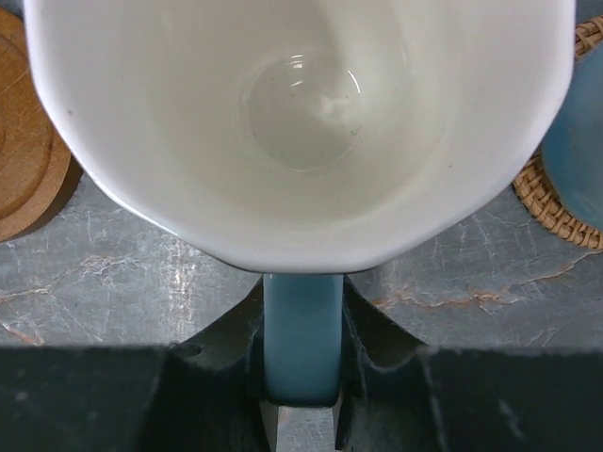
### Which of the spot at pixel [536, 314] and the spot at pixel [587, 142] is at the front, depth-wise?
the spot at pixel [587, 142]

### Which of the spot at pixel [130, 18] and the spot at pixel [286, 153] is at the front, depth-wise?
the spot at pixel [130, 18]

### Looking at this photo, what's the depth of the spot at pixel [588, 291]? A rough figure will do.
7 in

